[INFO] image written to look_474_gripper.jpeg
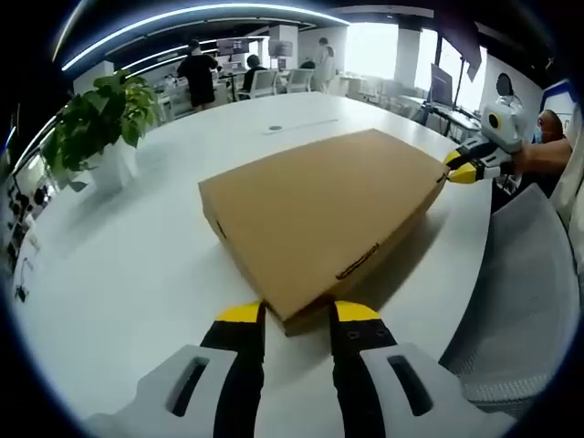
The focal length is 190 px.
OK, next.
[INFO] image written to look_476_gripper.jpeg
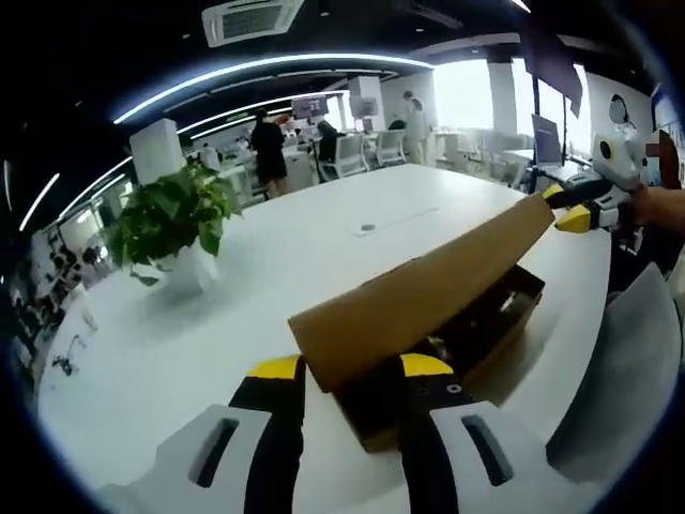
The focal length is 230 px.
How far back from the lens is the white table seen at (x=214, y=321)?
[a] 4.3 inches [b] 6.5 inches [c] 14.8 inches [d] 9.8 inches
c
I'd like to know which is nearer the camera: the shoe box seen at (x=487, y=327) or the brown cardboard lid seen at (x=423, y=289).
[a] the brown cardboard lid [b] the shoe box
a
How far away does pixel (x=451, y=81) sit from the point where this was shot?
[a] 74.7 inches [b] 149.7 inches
b
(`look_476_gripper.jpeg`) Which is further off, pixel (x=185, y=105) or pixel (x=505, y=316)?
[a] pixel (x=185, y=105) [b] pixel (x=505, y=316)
a
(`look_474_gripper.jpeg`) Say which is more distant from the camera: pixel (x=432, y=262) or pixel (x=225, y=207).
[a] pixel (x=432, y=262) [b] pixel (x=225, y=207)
a
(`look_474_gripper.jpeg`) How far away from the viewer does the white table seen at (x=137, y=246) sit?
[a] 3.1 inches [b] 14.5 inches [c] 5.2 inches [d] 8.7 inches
d
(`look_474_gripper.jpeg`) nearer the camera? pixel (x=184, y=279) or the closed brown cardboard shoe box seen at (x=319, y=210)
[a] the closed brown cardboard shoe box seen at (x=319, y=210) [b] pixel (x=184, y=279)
a
